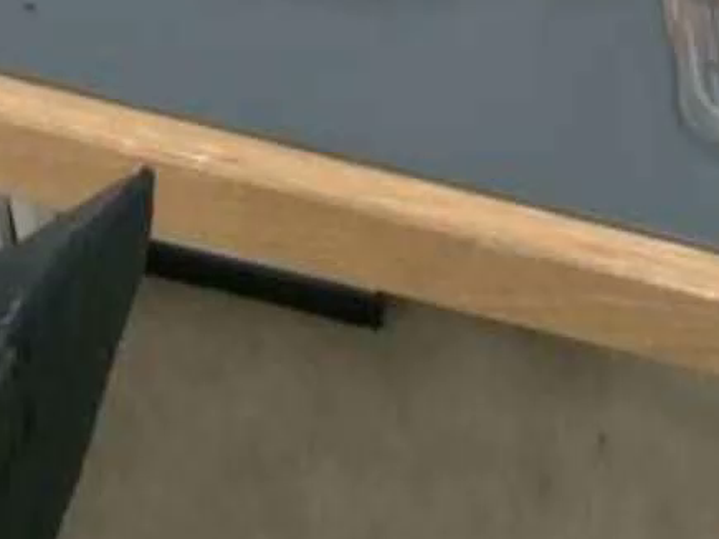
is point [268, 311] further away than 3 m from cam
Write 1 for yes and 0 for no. 0
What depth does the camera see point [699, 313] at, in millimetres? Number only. 215
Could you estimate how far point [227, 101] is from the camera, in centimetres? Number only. 22.9
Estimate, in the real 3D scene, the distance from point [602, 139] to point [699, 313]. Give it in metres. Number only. 0.050
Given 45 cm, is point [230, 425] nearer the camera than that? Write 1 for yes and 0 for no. 0
